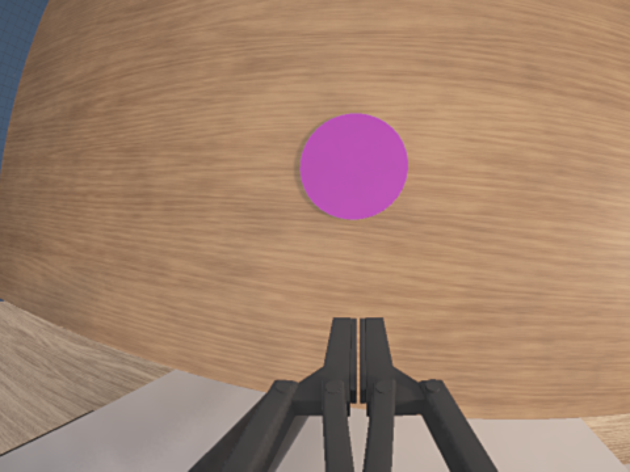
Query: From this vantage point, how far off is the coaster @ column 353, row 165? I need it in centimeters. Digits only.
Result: 28.6
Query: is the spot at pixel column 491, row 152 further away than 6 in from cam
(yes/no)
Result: Yes
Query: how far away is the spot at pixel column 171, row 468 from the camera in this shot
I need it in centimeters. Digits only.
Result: 54.0
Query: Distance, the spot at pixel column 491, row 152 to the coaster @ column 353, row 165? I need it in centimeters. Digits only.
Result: 11.3
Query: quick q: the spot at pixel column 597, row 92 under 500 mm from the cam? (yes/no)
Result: Yes
